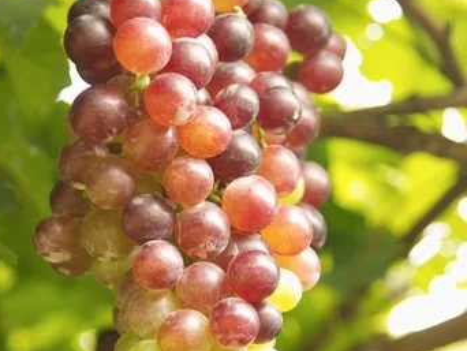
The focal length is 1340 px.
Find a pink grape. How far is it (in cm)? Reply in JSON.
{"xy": [202, 287], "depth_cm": 46.7}
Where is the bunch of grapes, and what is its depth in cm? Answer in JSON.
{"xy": [194, 167], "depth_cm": 47.4}
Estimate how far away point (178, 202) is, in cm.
47.9
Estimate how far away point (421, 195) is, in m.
0.984
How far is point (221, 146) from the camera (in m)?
0.474
